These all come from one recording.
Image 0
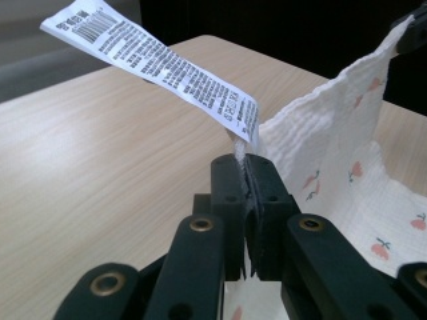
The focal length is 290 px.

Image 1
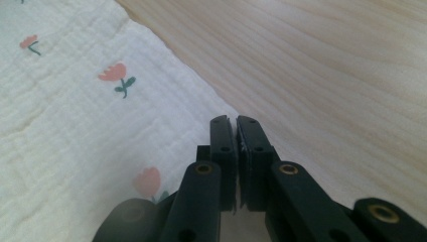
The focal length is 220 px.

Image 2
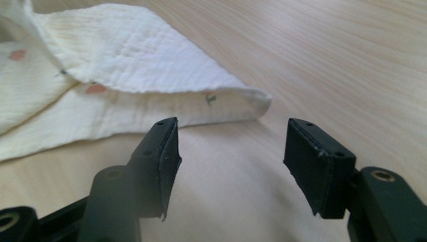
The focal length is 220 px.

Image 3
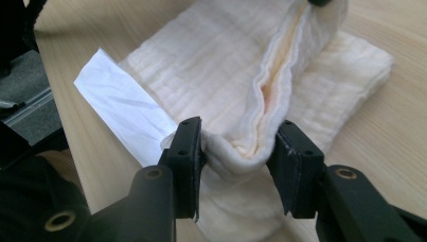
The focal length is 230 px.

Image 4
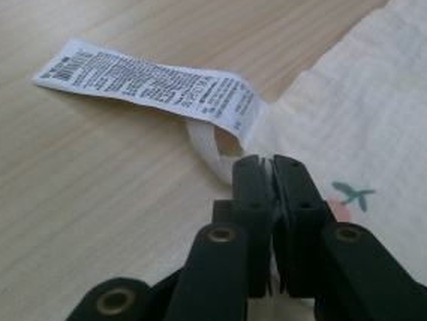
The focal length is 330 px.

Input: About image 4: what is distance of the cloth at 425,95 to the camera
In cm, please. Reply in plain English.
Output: Maybe 14.3cm.
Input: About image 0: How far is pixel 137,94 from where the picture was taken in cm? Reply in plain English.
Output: Looks like 45.5cm.
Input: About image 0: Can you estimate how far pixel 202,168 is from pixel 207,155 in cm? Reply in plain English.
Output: 2.6cm
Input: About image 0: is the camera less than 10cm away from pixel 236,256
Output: yes
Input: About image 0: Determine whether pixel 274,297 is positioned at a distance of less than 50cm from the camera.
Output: yes
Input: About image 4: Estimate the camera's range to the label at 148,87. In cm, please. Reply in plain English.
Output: About 13.1cm from the camera.
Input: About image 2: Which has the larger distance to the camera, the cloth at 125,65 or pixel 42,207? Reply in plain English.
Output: The cloth at 125,65, it's more distant.
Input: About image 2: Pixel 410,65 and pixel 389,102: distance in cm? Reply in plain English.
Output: Looks like 4.2cm.
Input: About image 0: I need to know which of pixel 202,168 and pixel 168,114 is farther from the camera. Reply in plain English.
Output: The farther one is pixel 168,114.
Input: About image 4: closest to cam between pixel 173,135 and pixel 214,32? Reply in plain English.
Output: That would be pixel 173,135.
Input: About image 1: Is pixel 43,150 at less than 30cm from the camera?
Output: yes
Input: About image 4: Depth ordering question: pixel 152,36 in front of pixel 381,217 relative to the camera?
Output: no
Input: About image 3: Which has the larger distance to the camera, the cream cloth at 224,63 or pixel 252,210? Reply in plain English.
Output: The cream cloth at 224,63, it's more distant.
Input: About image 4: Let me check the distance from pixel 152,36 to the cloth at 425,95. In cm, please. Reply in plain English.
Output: ~12.9cm
